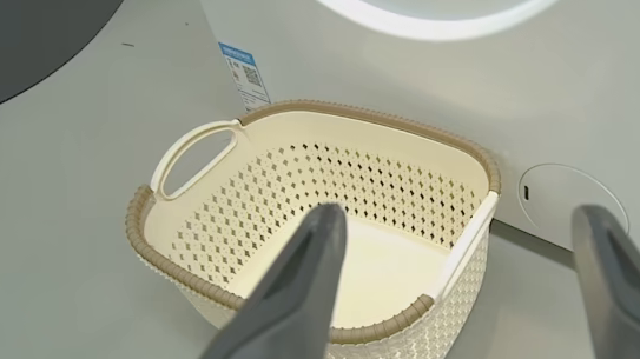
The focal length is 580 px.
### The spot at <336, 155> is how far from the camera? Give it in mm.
609 millimetres.

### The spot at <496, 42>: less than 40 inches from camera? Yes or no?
Yes.

